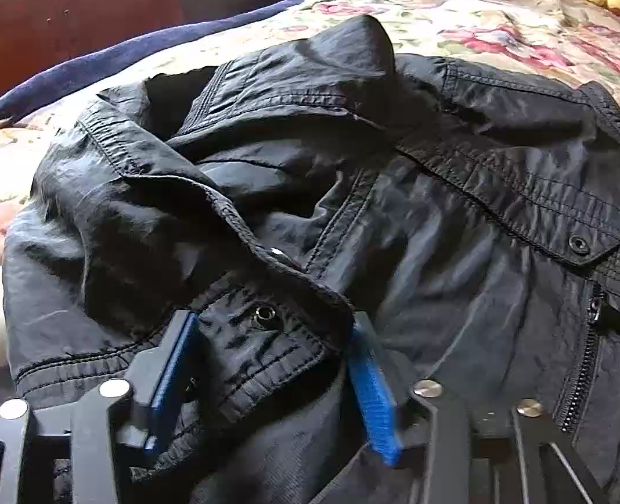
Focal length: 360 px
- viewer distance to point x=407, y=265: 14 cm.
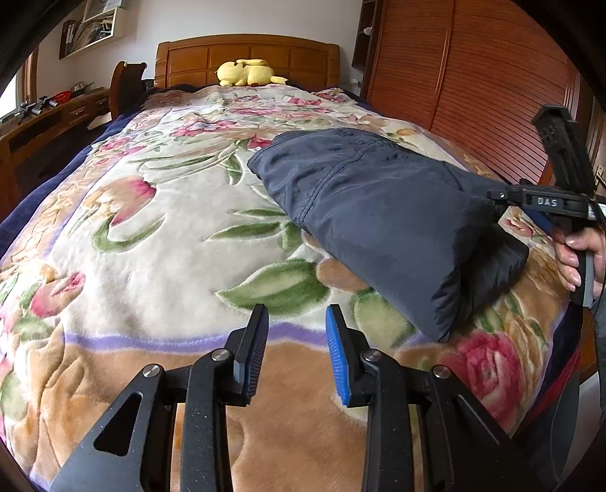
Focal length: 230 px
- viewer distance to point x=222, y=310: 17 cm.
